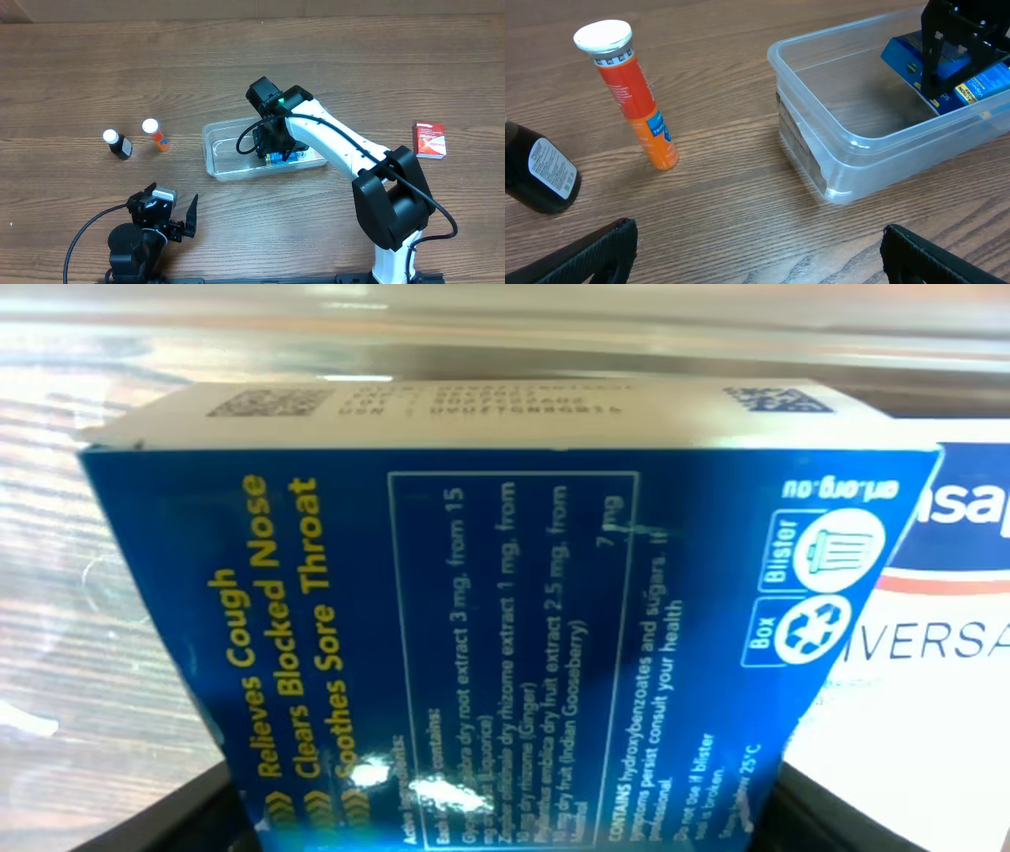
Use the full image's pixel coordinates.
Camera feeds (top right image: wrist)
Straight-line distance, the white cap at (603, 36) to pixel (520, 74)? [m] Tell me briefly. Answer: About 0.34 m apart.
How far off is the blue box at (911, 57) from pixel (838, 239)? [m] Tell me briefly. Answer: I get 0.19 m.
How far is the white cap at (603, 36) from me, looking through this camera? [m] Tell me briefly. Answer: Depth: 0.16 m.
the depth at the blue box at (911, 57)? [m] Tell me briefly. Answer: Somewhere near 0.25 m.
